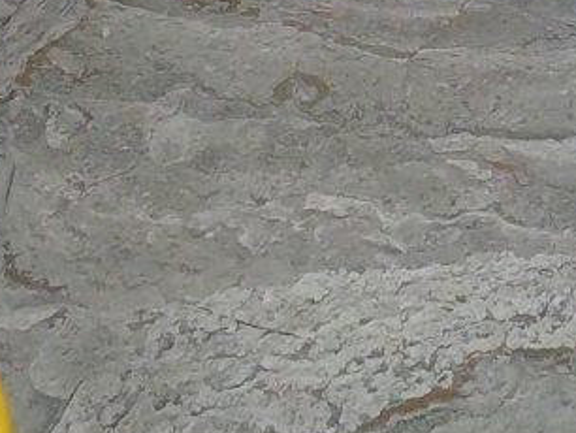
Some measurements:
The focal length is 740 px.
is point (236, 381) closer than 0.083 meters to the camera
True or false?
False.

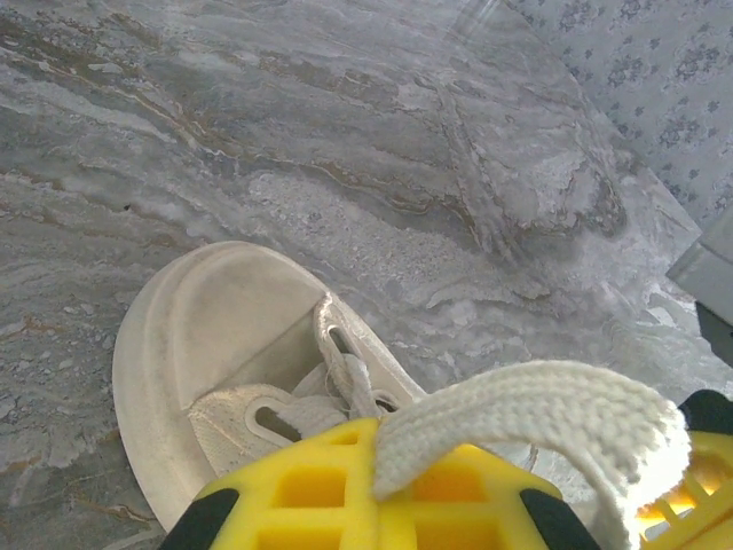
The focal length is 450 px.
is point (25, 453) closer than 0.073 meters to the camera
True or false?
False.

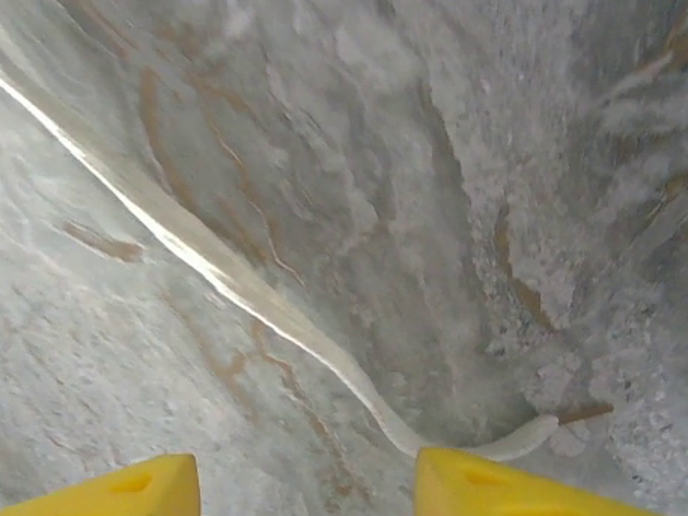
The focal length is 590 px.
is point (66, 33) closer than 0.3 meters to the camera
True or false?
True.

